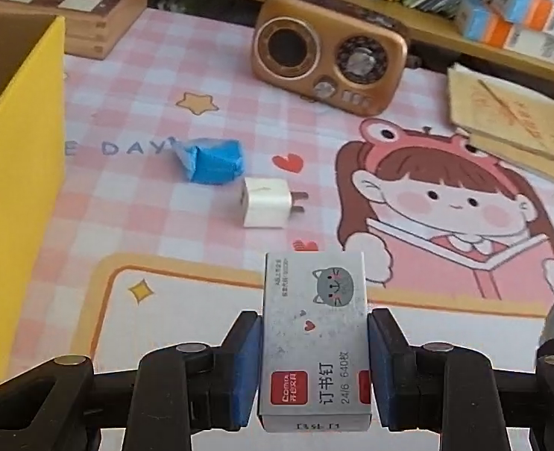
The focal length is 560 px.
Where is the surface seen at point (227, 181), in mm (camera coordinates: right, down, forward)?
(-35, -31, 386)

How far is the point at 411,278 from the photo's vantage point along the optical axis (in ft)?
1.186

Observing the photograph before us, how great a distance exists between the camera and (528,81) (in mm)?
659

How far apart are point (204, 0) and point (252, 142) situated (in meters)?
0.278

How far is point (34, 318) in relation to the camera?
0.279 metres

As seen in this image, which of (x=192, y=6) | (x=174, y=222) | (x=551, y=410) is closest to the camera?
(x=551, y=410)

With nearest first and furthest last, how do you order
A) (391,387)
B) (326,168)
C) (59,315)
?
1. (391,387)
2. (59,315)
3. (326,168)

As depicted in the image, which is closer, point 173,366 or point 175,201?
point 173,366

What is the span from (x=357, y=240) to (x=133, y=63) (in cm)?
26.9

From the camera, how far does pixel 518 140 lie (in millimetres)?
514

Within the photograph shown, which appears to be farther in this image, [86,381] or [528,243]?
[528,243]

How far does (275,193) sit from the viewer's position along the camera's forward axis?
356mm

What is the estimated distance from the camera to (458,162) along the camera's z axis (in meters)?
0.481

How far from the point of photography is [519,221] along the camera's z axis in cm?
43.3

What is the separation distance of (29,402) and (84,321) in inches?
8.28

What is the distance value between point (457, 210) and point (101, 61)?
13.43 inches

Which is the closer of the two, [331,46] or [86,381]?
[86,381]

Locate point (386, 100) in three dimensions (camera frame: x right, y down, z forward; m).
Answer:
(0.098, -0.112, 0.483)

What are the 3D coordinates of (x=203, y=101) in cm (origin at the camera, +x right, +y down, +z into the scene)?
(-6.4, -10.5, 46.6)

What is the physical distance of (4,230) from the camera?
0.239m

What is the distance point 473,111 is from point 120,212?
37.2 cm

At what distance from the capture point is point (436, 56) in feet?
2.214

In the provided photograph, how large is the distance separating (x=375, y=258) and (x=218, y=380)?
27.8cm
